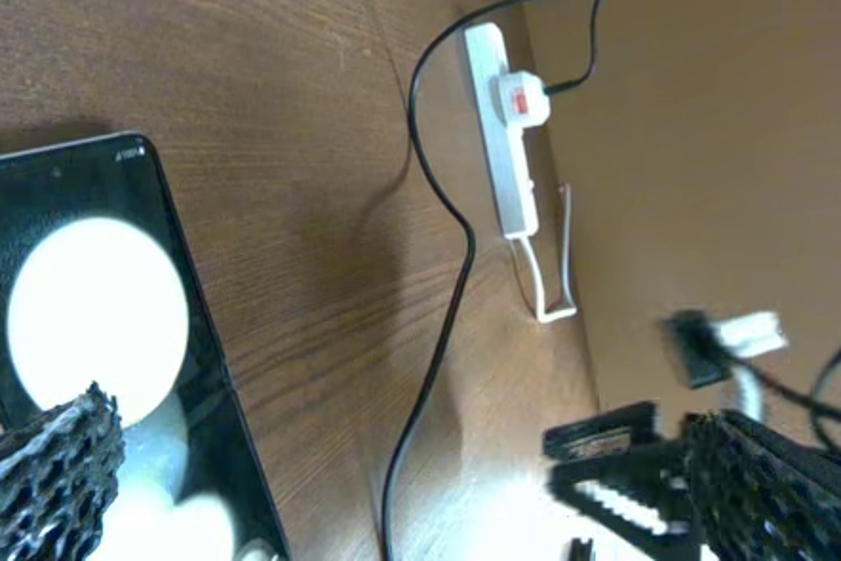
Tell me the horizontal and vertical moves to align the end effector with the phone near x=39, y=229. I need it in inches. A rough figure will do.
4 inches left and 0 inches up
